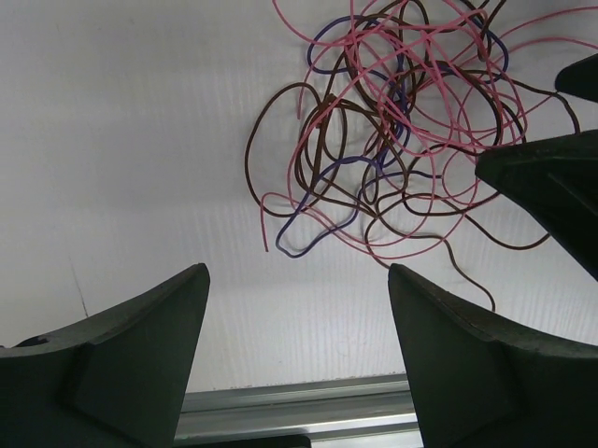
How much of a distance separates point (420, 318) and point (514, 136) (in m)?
0.157

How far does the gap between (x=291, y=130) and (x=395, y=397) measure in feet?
0.711

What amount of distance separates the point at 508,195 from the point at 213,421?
0.244m

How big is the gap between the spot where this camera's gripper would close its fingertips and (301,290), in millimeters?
89

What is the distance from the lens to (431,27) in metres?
0.184

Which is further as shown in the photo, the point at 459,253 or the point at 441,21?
the point at 459,253

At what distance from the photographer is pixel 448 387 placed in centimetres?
9.0

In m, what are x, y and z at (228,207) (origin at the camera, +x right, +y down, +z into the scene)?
(-0.036, -0.015, 0.212)

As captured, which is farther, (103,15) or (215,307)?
(215,307)

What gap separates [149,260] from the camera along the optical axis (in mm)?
221

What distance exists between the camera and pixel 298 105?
0.630 ft

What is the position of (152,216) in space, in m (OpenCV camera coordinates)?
(-0.079, -0.010, 0.211)

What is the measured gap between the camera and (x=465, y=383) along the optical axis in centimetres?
8.0

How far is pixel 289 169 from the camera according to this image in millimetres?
207

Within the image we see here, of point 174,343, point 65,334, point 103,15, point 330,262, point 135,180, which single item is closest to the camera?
point 65,334

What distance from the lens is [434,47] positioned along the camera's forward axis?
0.188 m

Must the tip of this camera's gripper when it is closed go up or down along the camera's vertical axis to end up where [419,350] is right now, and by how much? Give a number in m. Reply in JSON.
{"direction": "down", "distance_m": 0.019}

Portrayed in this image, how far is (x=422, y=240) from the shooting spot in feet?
0.751

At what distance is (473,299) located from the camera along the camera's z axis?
24.9 cm

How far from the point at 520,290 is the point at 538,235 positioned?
4.1 cm

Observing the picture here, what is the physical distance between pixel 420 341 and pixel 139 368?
0.080m

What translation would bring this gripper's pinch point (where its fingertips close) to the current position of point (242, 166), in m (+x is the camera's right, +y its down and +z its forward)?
(-0.025, -0.054, 0.055)

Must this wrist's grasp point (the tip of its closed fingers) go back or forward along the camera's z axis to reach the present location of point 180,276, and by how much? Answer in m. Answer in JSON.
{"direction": "back", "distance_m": 0.023}

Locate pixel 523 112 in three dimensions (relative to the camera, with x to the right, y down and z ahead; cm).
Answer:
(13.4, -6.9, 20.2)

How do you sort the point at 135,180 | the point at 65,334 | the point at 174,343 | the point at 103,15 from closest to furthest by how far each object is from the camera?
the point at 65,334, the point at 174,343, the point at 103,15, the point at 135,180

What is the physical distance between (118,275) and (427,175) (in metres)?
0.196
